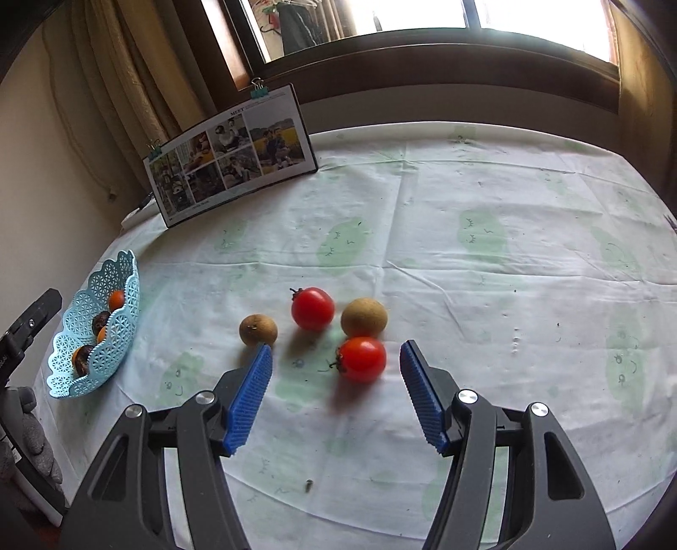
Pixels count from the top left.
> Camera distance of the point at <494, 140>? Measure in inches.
11.7 inches
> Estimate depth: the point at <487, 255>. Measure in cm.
17.7 centimetres
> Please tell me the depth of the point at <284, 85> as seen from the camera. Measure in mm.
290 millimetres
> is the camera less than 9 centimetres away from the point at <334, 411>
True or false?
false
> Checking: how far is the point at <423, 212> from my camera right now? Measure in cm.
22.9 centimetres
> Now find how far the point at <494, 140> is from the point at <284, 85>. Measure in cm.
31.9 centimetres
